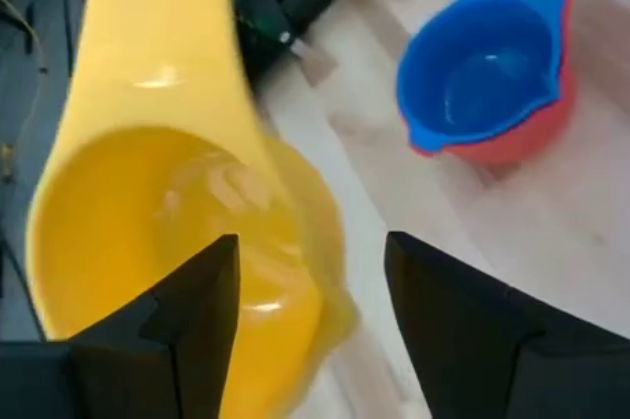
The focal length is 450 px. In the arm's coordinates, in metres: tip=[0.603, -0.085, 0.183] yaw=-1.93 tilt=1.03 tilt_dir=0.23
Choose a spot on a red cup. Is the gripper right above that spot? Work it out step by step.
Red cup: at (520, 141)
Going straight down, the gripper lands at: (527, 320)
Error right in the picture ≈ 0.026 m
Error up in the picture ≈ 0.082 m
Picture right, in the arm's axes = (cos(yaw), sin(yaw)) = (cos(-1.93), sin(-1.93)) = (-0.352, -0.936)
Picture up, in the arm's axes = (-sin(yaw), cos(yaw)) = (0.936, -0.352)
Move = error right * picture right + error up * picture up = 0.026 * (-0.352, -0.936) + 0.082 * (0.936, -0.352) = (0.068, -0.053) m
Goal = tip + move = (0.603, -0.085) + (0.068, -0.053) = (0.671, -0.138) m
Length of the move = sqrt(0.068^2 + (-0.053)^2) = 0.086 m
Lined up (within 0.02 m)? 0.086 >= 0.02, so no
